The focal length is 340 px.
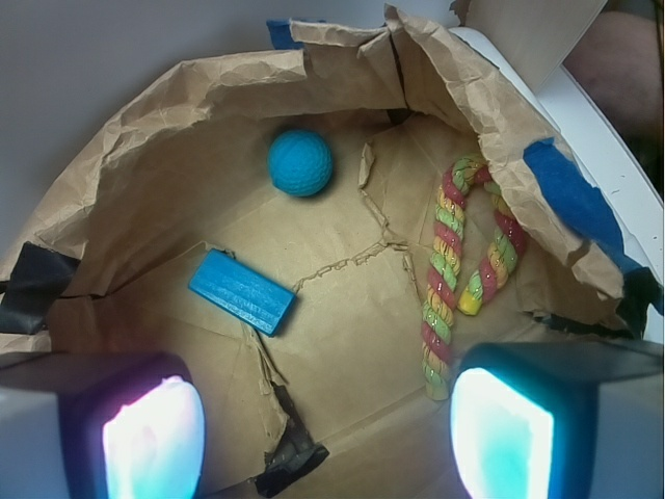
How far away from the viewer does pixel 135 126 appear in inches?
5.89

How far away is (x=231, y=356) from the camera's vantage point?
0.224 m

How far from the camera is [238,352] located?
22.3cm

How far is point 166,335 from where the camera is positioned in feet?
0.760

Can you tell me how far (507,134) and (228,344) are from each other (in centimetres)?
19.4

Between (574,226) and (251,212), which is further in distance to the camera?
(251,212)

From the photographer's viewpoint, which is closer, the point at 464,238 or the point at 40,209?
the point at 40,209

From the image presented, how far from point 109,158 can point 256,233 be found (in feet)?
0.350

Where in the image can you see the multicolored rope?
[454, 272]

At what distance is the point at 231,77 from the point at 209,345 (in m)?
0.163

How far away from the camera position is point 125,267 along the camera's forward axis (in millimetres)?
234

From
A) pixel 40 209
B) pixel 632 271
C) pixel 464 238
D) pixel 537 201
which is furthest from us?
pixel 464 238

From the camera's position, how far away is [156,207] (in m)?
0.218

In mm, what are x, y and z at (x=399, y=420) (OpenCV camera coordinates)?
(51, 101, 205)

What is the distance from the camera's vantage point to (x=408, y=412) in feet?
0.671

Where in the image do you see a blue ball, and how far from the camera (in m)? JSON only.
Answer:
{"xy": [301, 163], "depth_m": 0.202}

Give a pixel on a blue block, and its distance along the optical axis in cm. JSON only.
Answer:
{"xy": [241, 290], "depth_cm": 21.1}

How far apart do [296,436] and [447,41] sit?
218mm

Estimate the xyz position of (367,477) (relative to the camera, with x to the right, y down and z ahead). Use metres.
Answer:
(0.031, 0.135, 0.201)

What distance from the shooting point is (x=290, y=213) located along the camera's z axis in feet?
0.771
